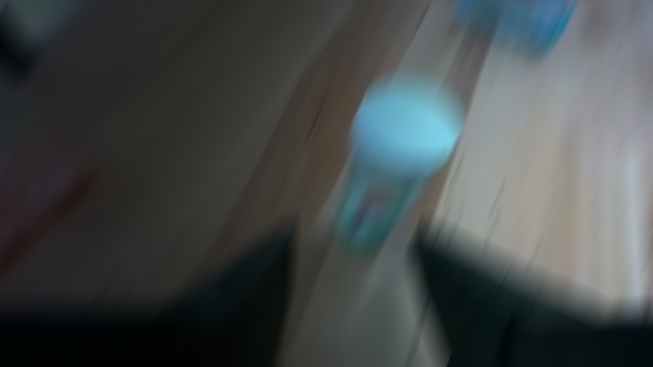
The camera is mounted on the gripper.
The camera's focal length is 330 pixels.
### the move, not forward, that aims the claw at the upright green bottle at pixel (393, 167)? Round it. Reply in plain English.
About 0.01 m right and 0.03 m up.

